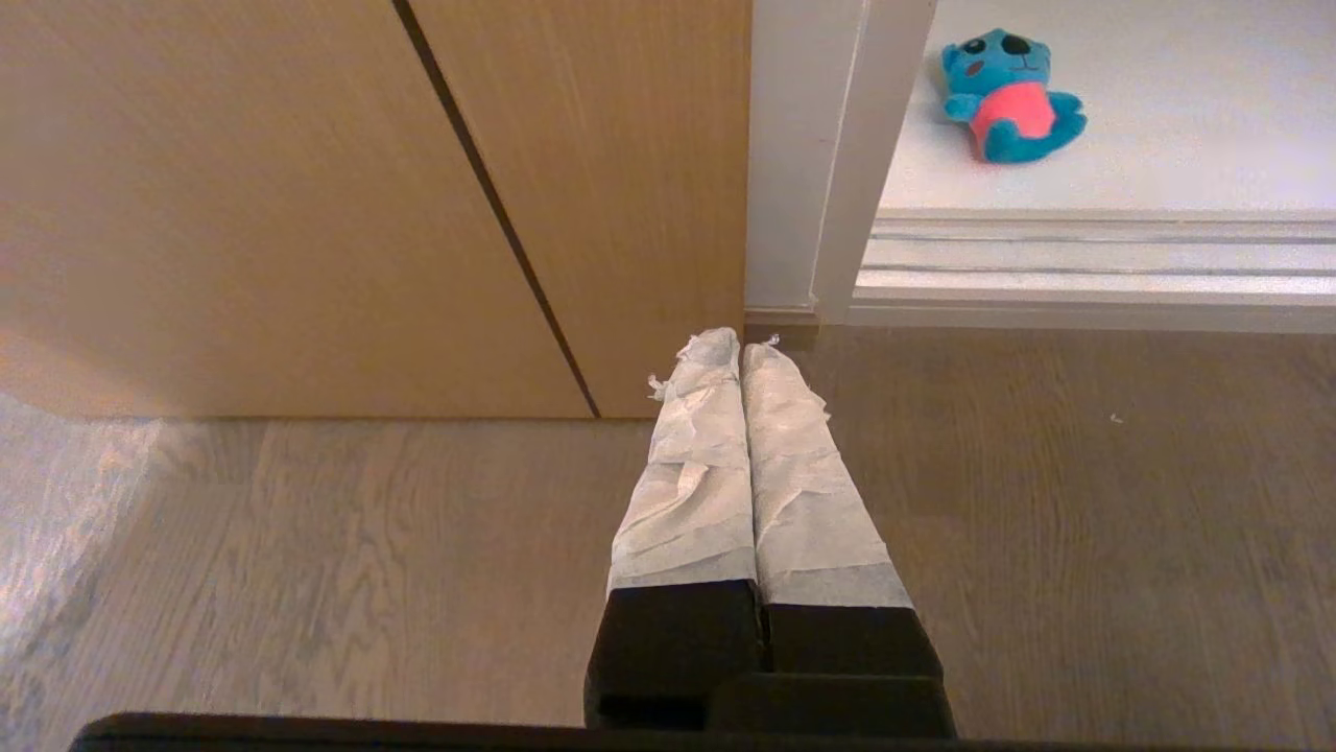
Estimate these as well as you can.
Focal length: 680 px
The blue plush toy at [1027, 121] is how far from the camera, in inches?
Maybe 27.7 inches.

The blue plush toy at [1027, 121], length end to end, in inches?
Around 6.0 inches long.

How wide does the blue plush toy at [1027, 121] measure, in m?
Just about 0.106 meters.

